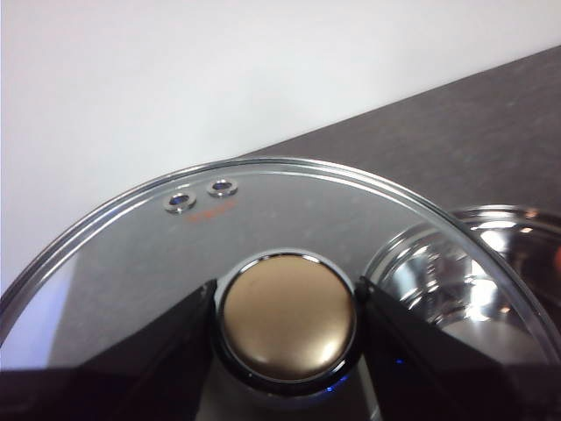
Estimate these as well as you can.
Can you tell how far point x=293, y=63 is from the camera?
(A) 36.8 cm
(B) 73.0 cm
(B)

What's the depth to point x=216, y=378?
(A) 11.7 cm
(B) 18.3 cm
(A)

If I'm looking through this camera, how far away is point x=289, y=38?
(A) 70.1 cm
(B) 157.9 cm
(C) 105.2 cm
(A)

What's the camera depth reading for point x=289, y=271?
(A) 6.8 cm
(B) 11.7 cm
(B)

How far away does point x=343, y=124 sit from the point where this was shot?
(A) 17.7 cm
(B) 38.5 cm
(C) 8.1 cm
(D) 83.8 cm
(D)

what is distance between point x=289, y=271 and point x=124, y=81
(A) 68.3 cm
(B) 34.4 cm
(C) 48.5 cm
(A)

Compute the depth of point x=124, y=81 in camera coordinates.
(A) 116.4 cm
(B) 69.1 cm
(B)

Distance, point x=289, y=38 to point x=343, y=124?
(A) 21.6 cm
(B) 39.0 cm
(A)

